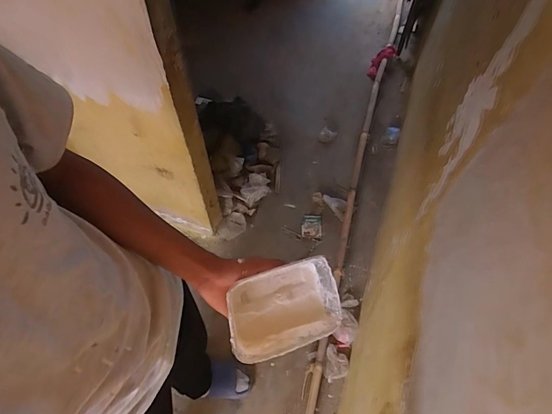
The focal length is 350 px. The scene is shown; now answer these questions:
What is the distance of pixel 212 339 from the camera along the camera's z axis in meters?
1.280

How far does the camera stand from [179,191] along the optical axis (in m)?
1.342

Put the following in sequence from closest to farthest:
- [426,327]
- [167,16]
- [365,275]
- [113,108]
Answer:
[426,327], [167,16], [113,108], [365,275]

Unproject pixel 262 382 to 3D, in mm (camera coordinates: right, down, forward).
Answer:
(-49, 656, 1307)

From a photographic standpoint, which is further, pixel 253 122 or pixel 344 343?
pixel 253 122

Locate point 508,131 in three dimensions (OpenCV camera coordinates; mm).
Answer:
(363, -118, 544)

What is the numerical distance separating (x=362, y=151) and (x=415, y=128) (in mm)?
318

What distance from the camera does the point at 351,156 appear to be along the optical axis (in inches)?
71.52

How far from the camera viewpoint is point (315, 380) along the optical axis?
1287 millimetres

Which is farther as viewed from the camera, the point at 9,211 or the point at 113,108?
the point at 113,108

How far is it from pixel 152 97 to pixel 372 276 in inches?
40.88

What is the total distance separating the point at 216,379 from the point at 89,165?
3.398ft

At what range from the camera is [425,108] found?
1.383 metres

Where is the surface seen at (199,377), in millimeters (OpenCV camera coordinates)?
(-258, 574, 1175)

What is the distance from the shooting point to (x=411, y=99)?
157.7 centimetres

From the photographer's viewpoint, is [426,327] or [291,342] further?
[426,327]

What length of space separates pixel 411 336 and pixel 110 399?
21.46 inches

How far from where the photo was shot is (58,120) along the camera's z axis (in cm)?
37.1

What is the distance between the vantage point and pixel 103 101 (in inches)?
40.88

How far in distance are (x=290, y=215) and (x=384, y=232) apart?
44.3 centimetres

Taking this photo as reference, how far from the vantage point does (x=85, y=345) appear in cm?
35.7

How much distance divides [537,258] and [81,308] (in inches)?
18.82

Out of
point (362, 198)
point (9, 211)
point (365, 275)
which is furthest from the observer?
point (362, 198)
